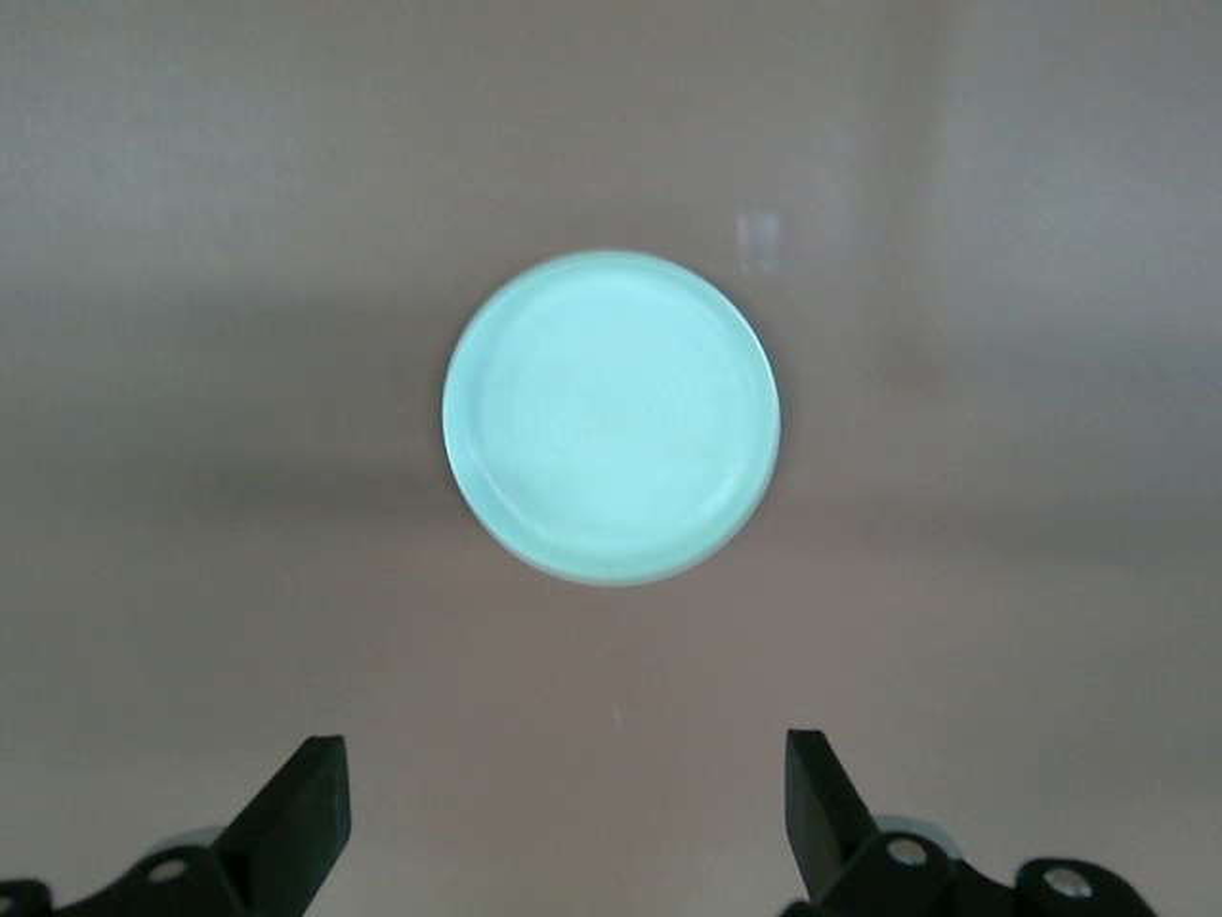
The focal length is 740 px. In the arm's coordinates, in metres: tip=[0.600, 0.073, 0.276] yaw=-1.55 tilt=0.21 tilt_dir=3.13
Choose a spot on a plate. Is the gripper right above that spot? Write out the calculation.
Plate: pixel (613, 409)
Where the gripper would land: (601, 432)
Gap right in the image ≈ 0.007 m
Gap up in the image ≈ 0.014 m
Image right, in the arm's axes = (cos(yaw), sin(yaw)) = (cos(-1.55), sin(-1.55)) = (0.021, -1.000)
Image up, in the arm's axes = (-sin(yaw), cos(yaw)) = (1.000, 0.021)
Move = gap right × image right + gap up × image up = 0.007 × (0.021, -1.000) + 0.014 × (1.000, 0.021) = (0.014, -0.007) m
Goal = tip + move = (0.600, 0.073) + (0.014, -0.007) = (0.614, 0.066) m
Distance to move = √(0.014² + (-0.007)²) = 0.016 m
Lined up (within 0.02 m)? 0.016 < 0.02, so yes
